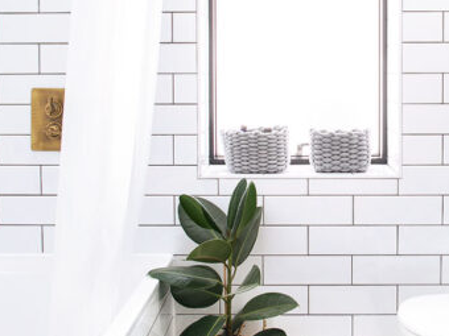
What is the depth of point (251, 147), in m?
2.324
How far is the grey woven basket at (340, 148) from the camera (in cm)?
234.0
